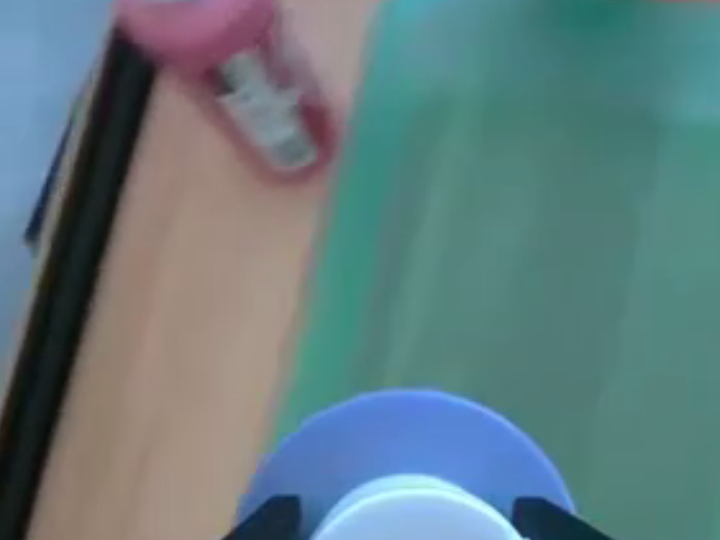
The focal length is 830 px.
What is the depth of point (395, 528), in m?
0.085
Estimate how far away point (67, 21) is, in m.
1.380
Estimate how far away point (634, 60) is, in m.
0.359
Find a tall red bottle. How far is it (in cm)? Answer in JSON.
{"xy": [201, 14], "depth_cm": 25.8}
